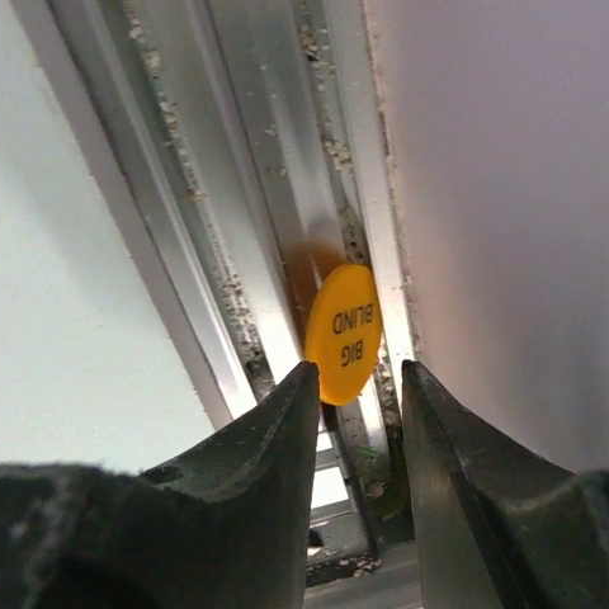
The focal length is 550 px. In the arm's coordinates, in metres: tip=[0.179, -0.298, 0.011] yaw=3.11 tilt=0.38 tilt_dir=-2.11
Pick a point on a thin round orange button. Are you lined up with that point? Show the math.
Thin round orange button: pixel (343, 335)
Where the gripper would land: (340, 308)
Error right in the image ≈ 0.001 m
Error up in the image ≈ -0.011 m
Image right, in the arm's axes = (cos(yaw), sin(yaw)) = (cos(3.11), sin(3.11)) = (-1.000, 0.032)
Image up, in the arm's axes = (-sin(yaw), cos(yaw)) = (-0.032, -1.000)
Move = error right × image right + error up × image up = 0.001 × (-1.000, 0.032) + (-0.011) × (-0.032, -1.000) = (-0.001, 0.011) m
New position = tip + move = (0.179, -0.298) + (-0.001, 0.011) = (0.178, -0.287) m
Length of the move = √((-0.001)² + 0.011²) = 0.011 m
Lined up (within 0.02 m)? 0.011 < 0.02, so yes
